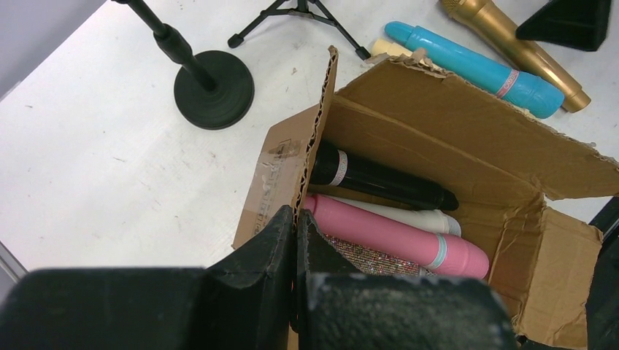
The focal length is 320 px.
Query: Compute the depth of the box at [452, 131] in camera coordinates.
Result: 208 mm.
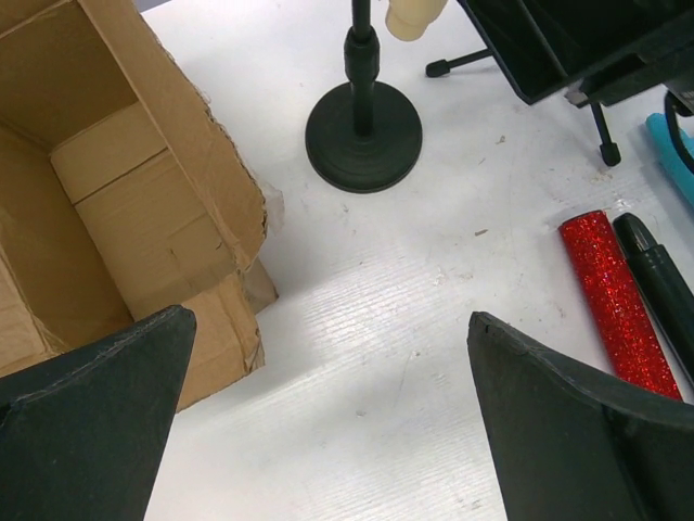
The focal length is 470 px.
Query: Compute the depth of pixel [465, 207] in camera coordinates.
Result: 435 mm.
